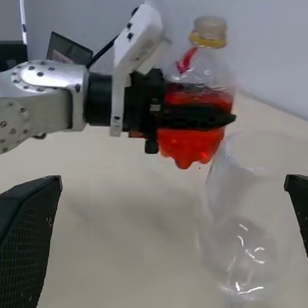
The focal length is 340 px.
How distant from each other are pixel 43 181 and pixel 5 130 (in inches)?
7.70

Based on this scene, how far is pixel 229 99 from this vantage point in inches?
11.48

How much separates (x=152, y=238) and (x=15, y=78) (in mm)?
204

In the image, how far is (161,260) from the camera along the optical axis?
323mm

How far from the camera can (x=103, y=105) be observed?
29.2 cm

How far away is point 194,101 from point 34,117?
135 mm

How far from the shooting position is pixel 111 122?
0.969 feet

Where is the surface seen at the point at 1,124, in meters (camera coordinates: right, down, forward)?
(-0.121, -0.023, 0.260)

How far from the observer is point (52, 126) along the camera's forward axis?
0.291 m

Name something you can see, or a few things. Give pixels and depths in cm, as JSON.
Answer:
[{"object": "drink", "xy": [188, 134], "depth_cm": 29.8}]

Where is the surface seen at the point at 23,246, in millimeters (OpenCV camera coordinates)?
(-28, 20, 71)

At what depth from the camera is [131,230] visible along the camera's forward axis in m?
0.358

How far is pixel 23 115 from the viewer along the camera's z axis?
0.873 ft

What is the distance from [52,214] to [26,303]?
26 millimetres

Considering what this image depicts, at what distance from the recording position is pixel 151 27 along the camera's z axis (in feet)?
0.806
